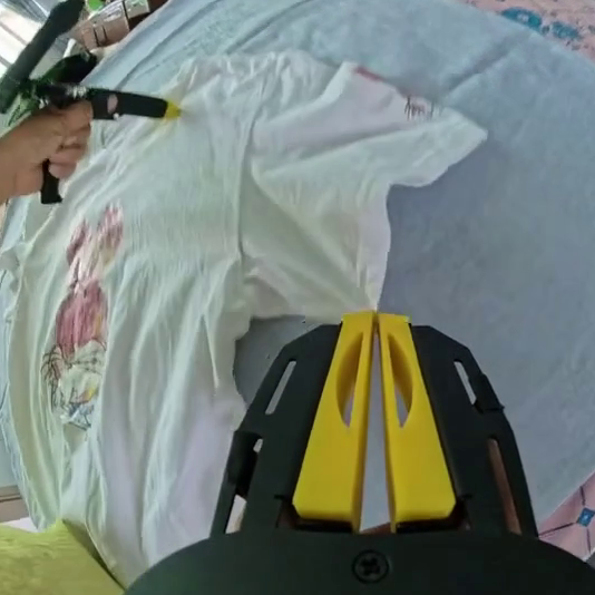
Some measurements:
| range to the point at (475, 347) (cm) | 15.4 |
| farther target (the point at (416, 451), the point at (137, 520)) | point at (137, 520) |
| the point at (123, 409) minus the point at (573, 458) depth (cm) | 13.8 |
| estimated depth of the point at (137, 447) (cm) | 23.6 |
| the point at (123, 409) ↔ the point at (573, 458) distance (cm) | 34.1 |
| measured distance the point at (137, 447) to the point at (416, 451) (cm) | 25.8 |
